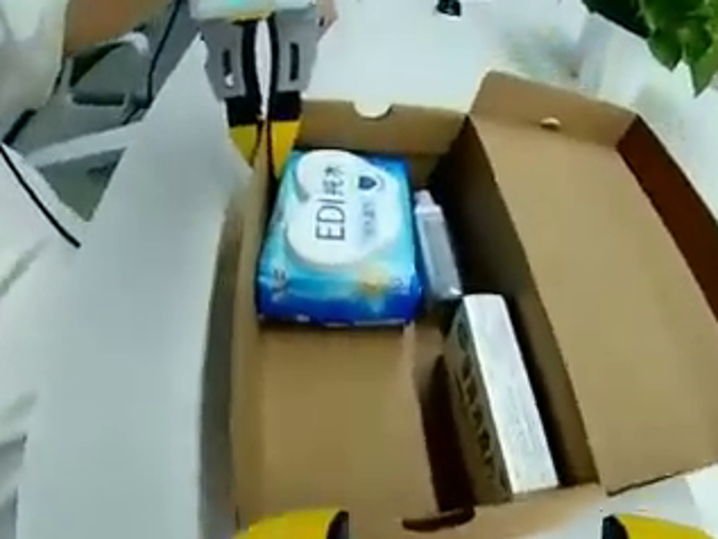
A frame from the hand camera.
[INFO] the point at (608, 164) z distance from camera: 35.5 centimeters
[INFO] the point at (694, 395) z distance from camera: 21.2 centimeters
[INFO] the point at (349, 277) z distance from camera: 28.1 centimeters
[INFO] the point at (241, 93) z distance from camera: 30.6 centimeters
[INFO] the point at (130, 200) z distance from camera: 38.1 centimeters
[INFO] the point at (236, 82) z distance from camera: 30.2 centimeters
